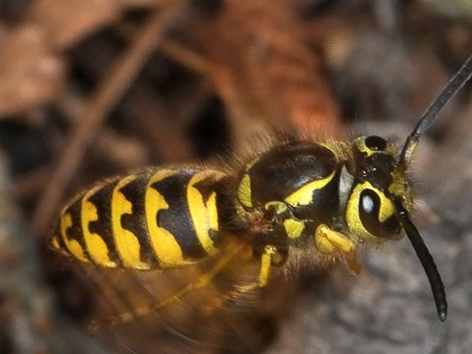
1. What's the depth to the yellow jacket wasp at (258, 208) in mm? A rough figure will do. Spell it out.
fifty-eight millimetres
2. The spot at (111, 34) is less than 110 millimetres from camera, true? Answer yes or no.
yes
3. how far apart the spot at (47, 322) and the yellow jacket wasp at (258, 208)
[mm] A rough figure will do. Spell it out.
thirteen millimetres
